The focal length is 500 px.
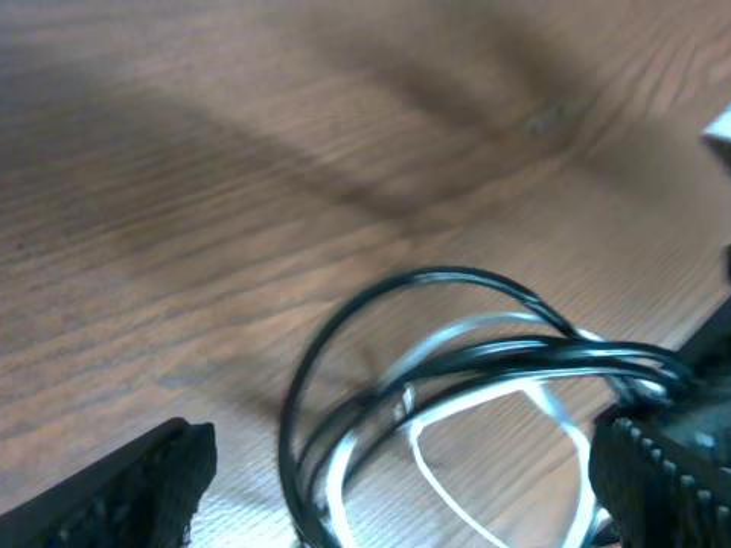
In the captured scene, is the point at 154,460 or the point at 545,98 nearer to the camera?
the point at 154,460

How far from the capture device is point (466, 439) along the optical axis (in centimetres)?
30.7

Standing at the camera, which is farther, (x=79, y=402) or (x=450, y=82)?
(x=450, y=82)

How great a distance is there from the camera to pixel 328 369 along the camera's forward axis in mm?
285

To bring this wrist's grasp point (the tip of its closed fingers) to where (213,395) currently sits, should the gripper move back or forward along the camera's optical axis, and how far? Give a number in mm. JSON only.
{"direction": "forward", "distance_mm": 166}

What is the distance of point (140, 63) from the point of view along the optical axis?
0.28m

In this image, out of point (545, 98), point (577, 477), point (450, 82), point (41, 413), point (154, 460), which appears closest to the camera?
point (154, 460)

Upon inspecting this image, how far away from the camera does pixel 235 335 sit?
0.27 meters

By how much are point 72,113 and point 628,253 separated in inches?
15.51

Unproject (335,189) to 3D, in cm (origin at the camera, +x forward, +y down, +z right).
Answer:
(30.9, -5.2, -1.8)

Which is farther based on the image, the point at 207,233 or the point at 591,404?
the point at 591,404

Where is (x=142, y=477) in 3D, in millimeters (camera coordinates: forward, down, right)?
(82, 33, -35)

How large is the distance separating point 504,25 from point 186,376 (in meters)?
0.35

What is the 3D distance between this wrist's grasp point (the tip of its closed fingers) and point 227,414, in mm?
188

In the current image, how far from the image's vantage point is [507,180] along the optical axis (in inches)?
14.17

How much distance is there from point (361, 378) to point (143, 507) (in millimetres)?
212

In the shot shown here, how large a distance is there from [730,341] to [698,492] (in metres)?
0.11

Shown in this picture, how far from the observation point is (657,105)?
445mm

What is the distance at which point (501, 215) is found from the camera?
1.154 feet

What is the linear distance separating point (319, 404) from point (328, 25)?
0.24 metres

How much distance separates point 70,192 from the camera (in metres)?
0.26

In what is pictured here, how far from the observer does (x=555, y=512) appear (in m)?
0.32

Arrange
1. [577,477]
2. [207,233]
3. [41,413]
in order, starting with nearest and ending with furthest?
[41,413]
[207,233]
[577,477]

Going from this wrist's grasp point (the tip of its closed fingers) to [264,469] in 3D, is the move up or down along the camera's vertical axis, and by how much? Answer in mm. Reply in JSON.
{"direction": "down", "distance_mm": 68}

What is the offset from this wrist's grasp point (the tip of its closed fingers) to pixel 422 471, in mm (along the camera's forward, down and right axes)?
(197, 84, 28)

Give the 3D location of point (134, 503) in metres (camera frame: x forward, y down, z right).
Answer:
(0.080, 0.036, -0.036)

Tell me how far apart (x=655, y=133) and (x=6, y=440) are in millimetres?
516
